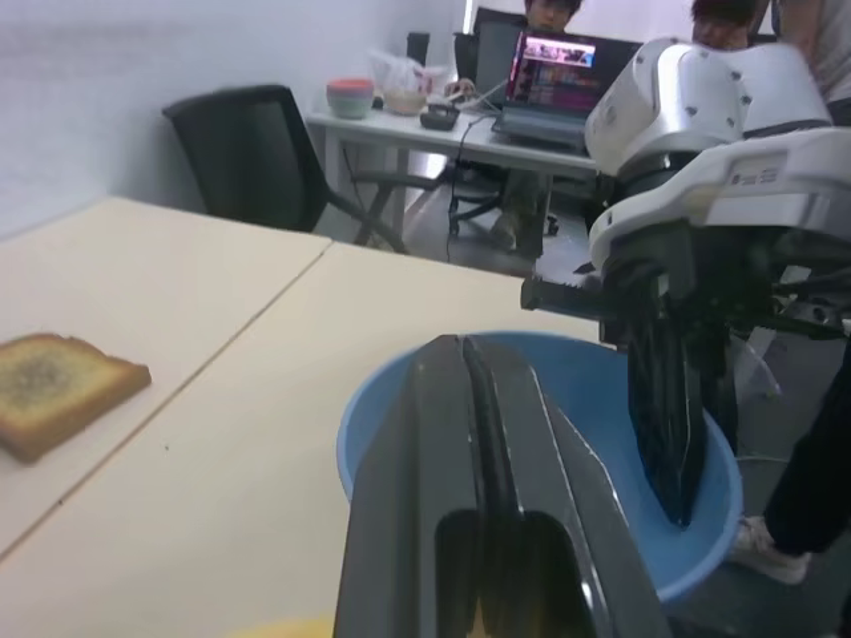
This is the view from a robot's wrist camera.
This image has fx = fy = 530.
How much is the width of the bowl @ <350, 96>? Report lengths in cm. About 10.5 centimetres, judging by the image.
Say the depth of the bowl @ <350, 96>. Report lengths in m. I'd estimate 1.203 metres.
